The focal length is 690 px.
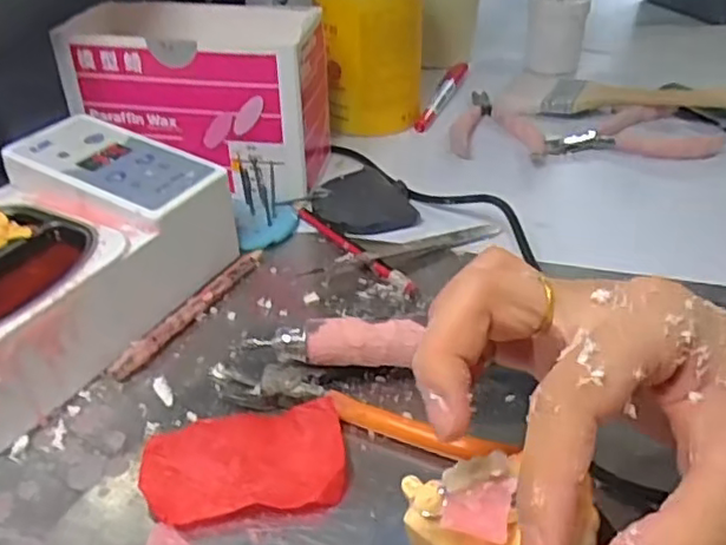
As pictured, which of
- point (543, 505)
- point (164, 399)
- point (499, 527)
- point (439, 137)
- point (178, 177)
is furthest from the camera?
point (439, 137)

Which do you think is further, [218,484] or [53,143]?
[53,143]

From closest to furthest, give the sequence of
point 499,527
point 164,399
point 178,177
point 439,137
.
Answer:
point 499,527, point 164,399, point 178,177, point 439,137

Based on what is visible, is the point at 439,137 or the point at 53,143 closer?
the point at 53,143

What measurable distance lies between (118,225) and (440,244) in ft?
0.59

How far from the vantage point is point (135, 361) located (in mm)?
328

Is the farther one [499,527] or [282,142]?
[282,142]

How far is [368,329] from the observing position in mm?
308

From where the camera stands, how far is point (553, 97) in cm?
59.8

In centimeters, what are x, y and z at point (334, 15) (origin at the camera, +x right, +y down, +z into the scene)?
(-2.0, -18.3, 49.2)

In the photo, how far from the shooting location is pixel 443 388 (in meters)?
0.19

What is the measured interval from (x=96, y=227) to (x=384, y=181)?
0.645 feet

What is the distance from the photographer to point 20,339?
0.922 feet

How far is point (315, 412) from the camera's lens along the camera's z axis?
0.30 meters

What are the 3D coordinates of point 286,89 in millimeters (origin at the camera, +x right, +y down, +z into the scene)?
(-46, -109, 412)

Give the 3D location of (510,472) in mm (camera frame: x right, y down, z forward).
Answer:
(43, 59, 204)

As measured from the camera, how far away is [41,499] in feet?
0.89

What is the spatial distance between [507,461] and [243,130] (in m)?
0.29

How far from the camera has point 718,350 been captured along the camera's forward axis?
7.46 inches

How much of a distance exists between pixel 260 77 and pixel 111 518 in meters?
0.26

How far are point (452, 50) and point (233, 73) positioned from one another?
1.022 feet

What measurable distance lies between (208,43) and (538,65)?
33.2 centimetres

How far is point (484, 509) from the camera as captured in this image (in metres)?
0.20
